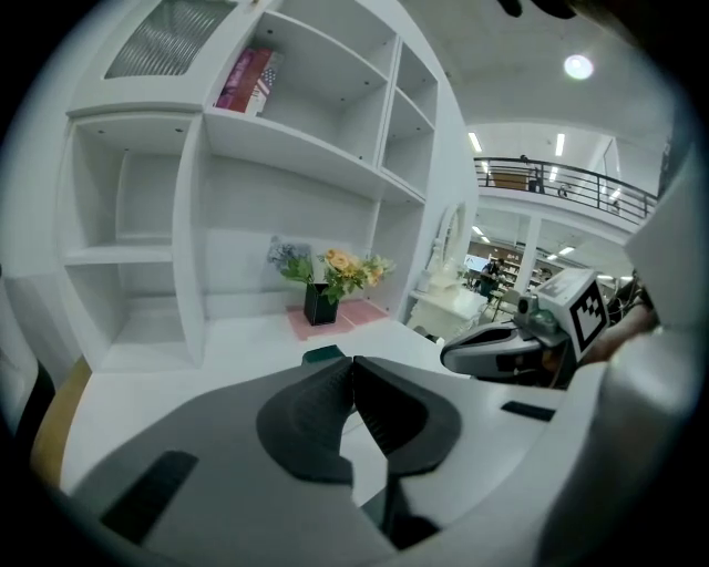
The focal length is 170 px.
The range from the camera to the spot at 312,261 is 0.647 m.
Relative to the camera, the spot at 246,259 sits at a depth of 0.494 m.
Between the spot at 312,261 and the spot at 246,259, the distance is 0.245 m.
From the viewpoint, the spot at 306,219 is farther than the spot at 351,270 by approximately 0.151 m.
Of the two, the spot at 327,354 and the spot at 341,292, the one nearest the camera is the spot at 327,354.
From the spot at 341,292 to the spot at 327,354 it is 0.182 m.
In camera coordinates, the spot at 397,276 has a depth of 0.712 m.
